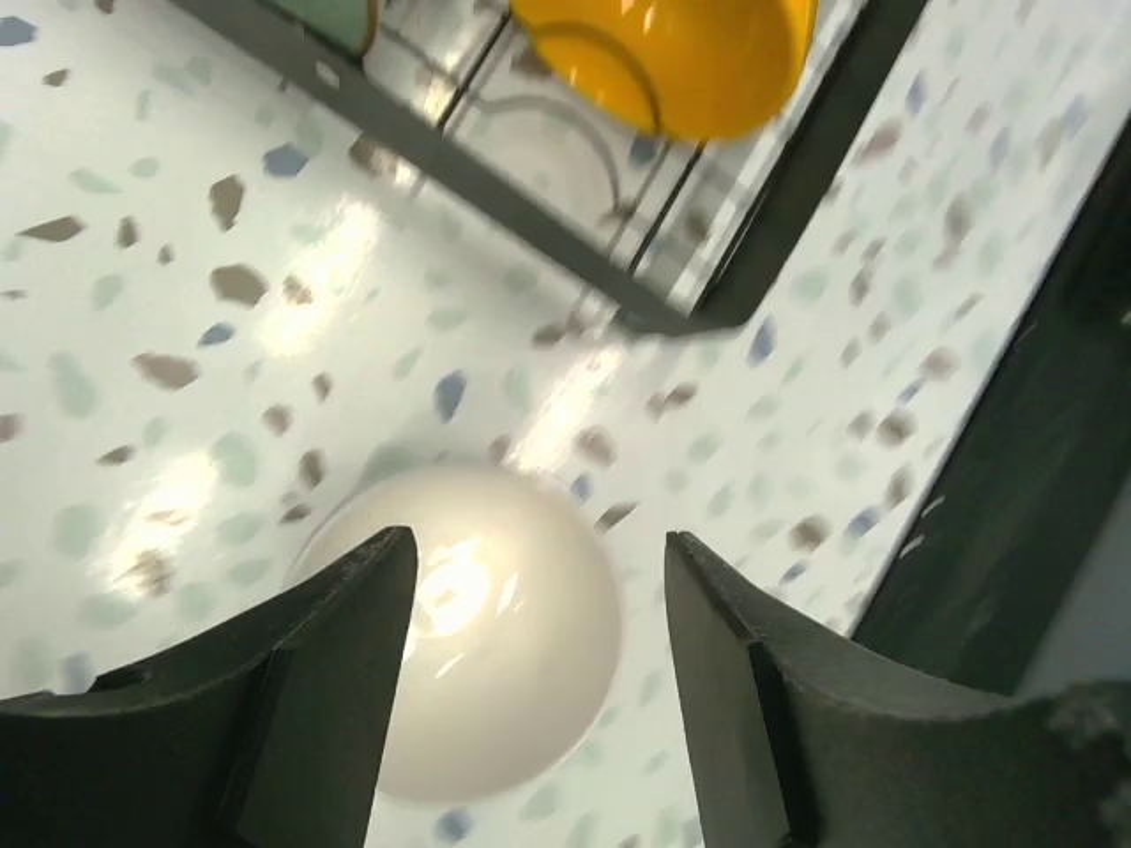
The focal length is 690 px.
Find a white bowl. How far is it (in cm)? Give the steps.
Position in the image: (513, 652)
Edge pixels: (415, 473), (533, 776)
Apparent size = √((533 − 415)² + (776 − 473)²) = 325 px
Real size ≈ 13.2 cm
Depth = focal length × real size / apparent size = 690 × 13.2 / 325 = 28.0 cm
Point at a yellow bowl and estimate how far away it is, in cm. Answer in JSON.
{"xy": [684, 69], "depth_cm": 25.0}
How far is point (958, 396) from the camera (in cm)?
36.7
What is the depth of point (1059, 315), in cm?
37.9
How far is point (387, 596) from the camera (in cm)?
12.6
